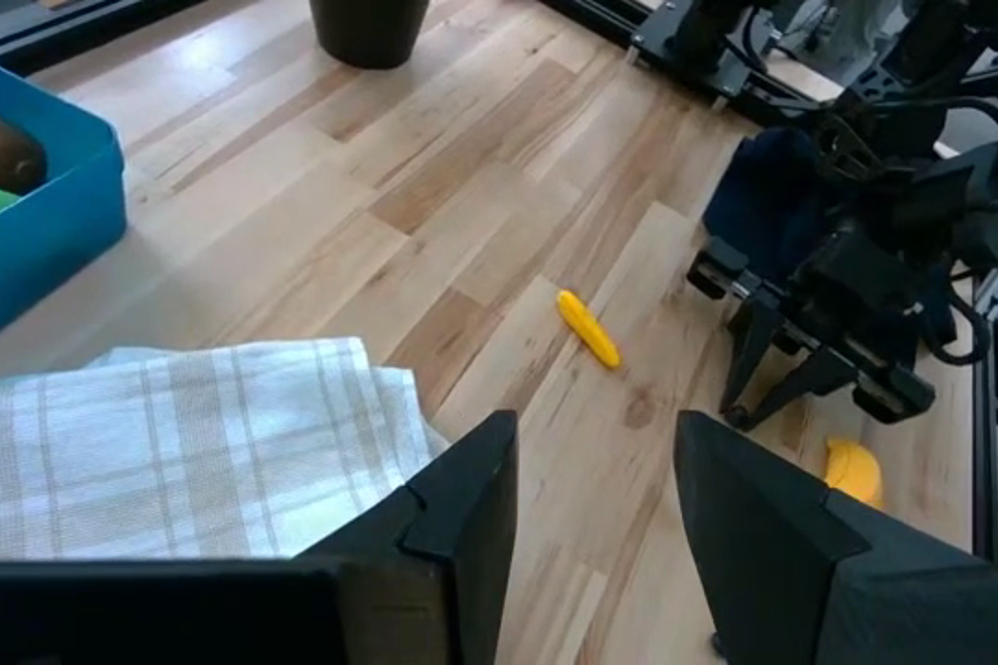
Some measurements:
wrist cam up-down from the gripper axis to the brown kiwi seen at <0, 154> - Up by 39 mm.
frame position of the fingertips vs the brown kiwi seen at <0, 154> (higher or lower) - Lower.
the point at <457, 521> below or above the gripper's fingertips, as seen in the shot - Below.
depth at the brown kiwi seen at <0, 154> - 322 mm.
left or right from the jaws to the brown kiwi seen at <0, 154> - Left.
